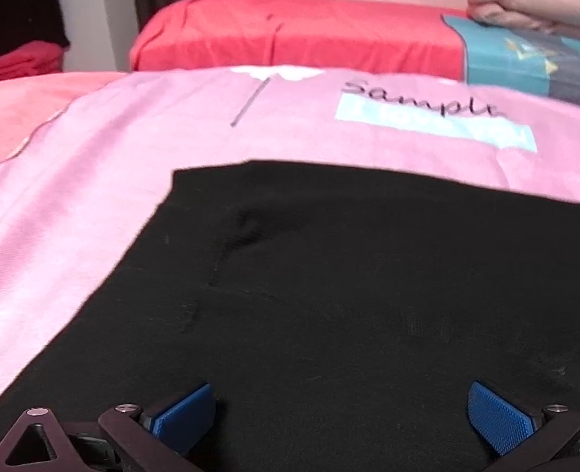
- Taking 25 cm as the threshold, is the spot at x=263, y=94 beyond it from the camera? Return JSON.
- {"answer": true}
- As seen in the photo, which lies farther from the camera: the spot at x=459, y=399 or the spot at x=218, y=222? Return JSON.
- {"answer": "spot at x=218, y=222"}
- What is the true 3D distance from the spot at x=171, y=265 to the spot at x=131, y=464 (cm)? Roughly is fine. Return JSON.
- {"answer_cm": 17}
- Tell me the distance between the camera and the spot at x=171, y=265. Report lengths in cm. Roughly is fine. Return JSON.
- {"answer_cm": 24}
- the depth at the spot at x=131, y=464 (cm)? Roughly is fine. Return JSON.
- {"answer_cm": 7}
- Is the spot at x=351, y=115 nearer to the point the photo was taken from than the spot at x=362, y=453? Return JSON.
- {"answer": false}
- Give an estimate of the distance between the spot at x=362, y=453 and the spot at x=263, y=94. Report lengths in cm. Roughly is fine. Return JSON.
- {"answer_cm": 36}
